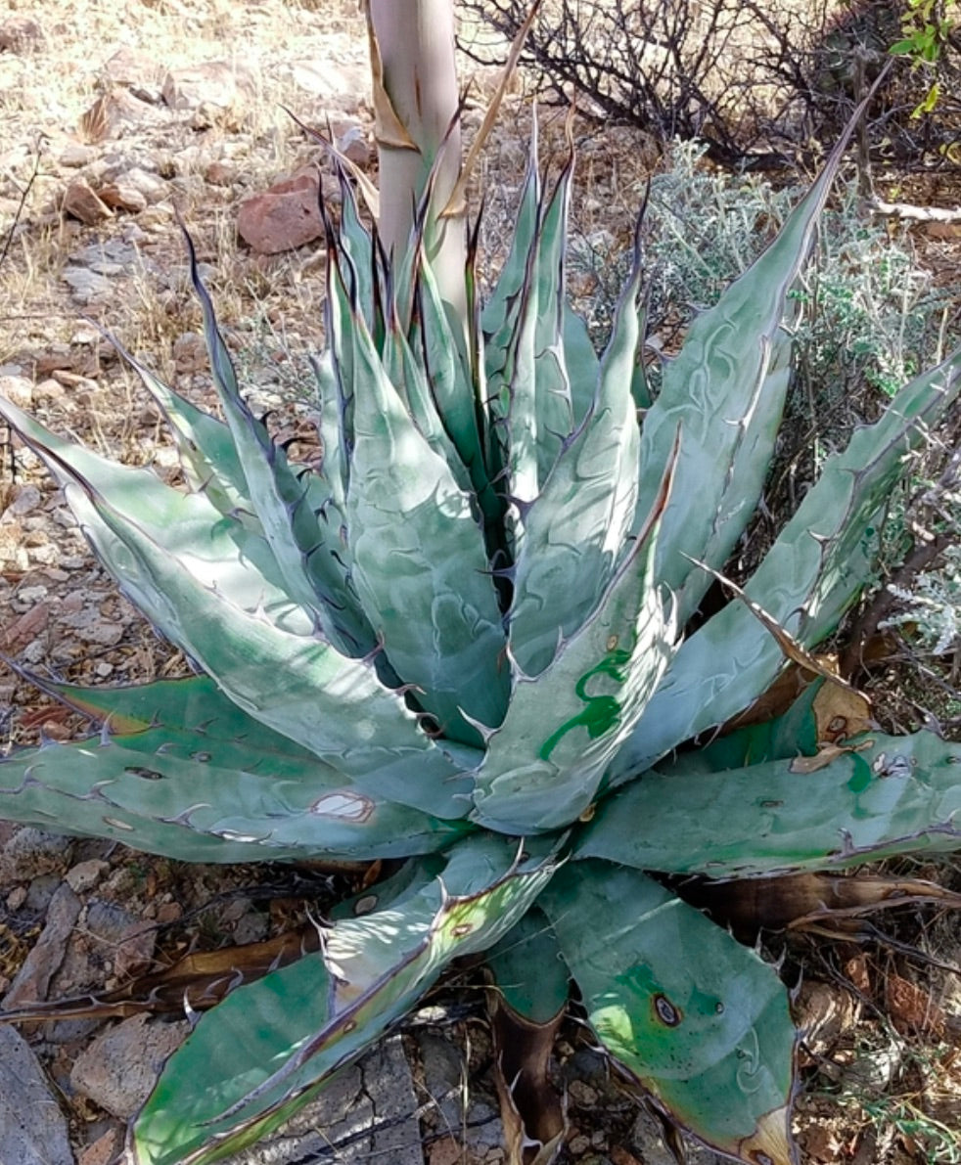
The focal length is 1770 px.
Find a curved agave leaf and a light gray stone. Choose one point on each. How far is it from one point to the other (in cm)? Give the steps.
Curved agave leaf: pixel (726, 407), depth: about 119.7 cm
Light gray stone: pixel (126, 1062), depth: about 123.2 cm
Gap in the image plane: about 61.4 cm
Depth gap = 123.2 - 119.7 = 3.5 cm
Distance = sqrt(gap in the image plane^2 + depth gap^2) = sqrt(61.4^2 + 3.5^2) = 61.5 cm
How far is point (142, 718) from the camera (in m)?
1.276
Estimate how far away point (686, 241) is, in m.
1.670
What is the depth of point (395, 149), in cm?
104.9
